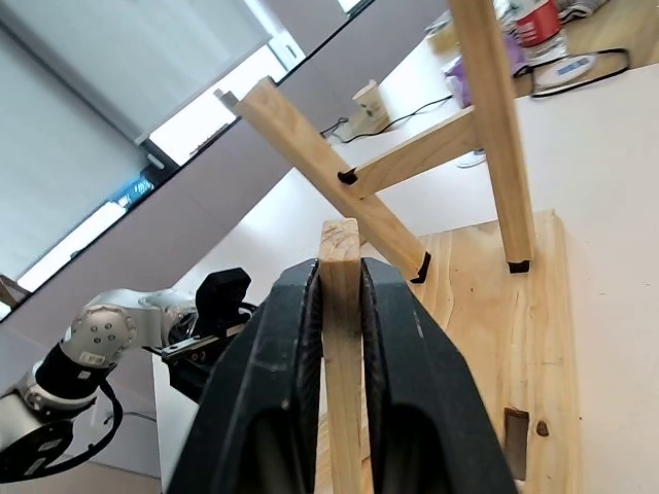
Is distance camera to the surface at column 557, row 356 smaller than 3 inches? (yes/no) No.
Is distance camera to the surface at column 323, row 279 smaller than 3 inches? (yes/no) No.
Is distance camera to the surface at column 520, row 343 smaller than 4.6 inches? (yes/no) No.
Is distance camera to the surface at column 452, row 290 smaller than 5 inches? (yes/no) No.
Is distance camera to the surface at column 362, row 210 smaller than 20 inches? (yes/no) Yes.
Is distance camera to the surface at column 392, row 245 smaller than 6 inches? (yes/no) No.
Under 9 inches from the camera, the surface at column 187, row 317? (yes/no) No.
